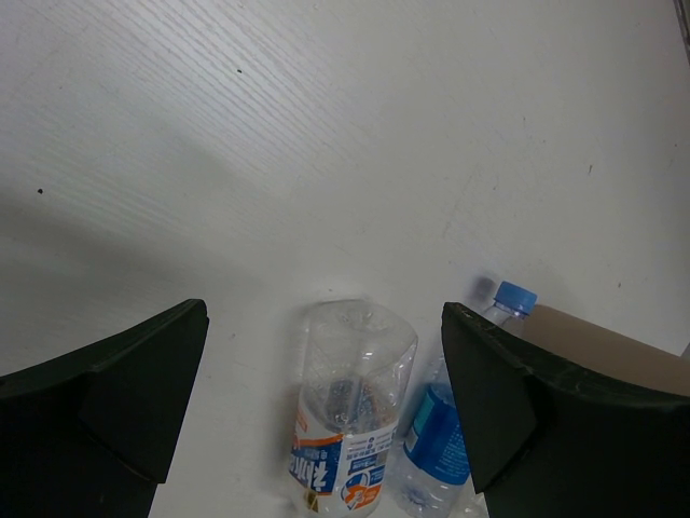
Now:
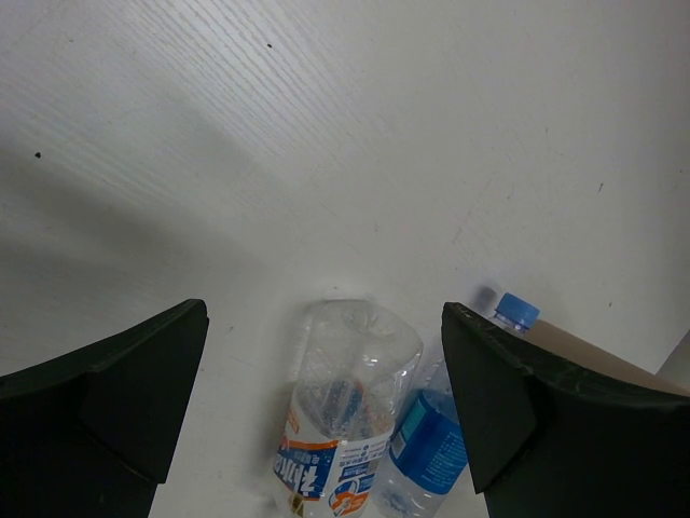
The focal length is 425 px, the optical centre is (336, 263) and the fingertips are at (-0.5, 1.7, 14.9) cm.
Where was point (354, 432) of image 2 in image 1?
[361, 426]
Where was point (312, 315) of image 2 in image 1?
[309, 318]
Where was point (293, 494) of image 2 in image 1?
[307, 491]
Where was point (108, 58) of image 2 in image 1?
[94, 99]
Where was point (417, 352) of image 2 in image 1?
[412, 343]
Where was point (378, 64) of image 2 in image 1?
[346, 75]
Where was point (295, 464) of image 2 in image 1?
[307, 461]
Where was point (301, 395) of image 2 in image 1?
[307, 395]
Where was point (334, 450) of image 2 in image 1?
[340, 444]
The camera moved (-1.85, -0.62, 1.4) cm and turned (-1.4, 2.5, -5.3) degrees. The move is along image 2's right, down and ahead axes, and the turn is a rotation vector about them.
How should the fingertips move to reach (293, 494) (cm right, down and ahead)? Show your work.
Match in image 1: (307, 491)
Lens distortion: small
Corrected for the turn = (307, 491) rotated by (1.4, -2.5, 5.3) degrees = (268, 474)
Shift in x = 268 - 293 = -25 px
Pixels from centre = 268 - 336 = -68 px
Depth = (focal length * move right - pixels from centre * move ahead) / shift = (425 * (-1.85) - (-68) * 1.4) / (-25) = (-786.25 - (-95.2)) / (-25) = -691.05 / (-25) = 27.6 cm
Right of the camera ≈ -2.8 cm
Down from the camera ≈ 15.2 cm
From the fingertips = (right, down, depth) - fingertips = (-2.8, 15.2, 27.6) - (-0.5, 1.7, 14.9) = (-2.3, 13.5, 12.7) cm
If I closed now, would that point be between the fingertips? no
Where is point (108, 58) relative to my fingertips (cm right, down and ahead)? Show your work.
Match in image 1: (94, 99)
Lens distortion: small
Corrected for the turn = (94, 99) rotated by (1.4, -2.5, 5.3) degrees = (84, 59)
Shift in x = 84 - 108 = -24 px
Pixels from centre = 84 - 336 = -252 px
Depth = (focal length * move right - pixels from centre * move ahead) / shift = (425 * (-1.85) - (-252) * 1.4) / (-24) = (-786.25 - (-352.8)) / (-24) = -433.45 / (-24) = 18.1 cm
Right of the camera ≈ -9.9 cm
Down from the camera ≈ -8.8 cm
From the fingertips = (right, down, depth) - fingertips = (-9.9, -8.8, 18.1) - (-0.5, 1.7, 14.9) = (-9.4, -10.5, 3.2) cm
If I closed now, would that point be between the fingertips? no
